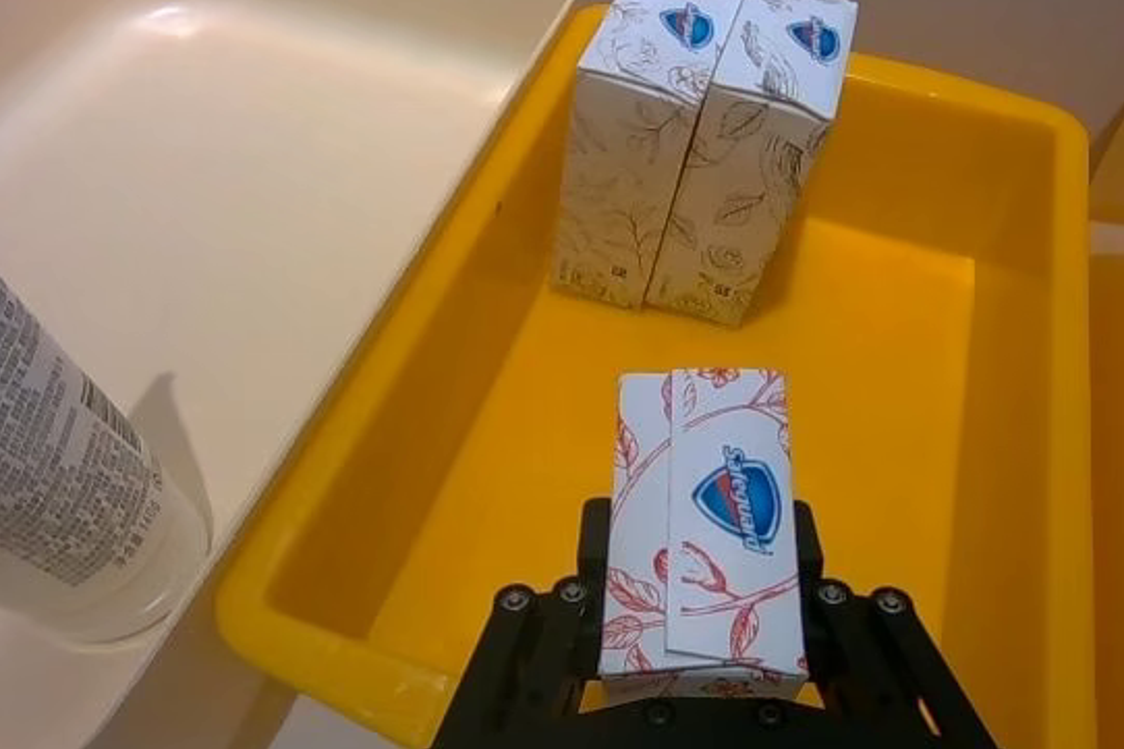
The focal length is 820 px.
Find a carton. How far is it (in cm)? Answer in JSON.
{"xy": [770, 108], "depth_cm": 21.8}
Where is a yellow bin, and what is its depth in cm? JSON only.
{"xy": [921, 306], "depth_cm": 31.1}
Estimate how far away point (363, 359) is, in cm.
19.8
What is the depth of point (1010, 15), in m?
0.29
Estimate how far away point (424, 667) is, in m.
0.16
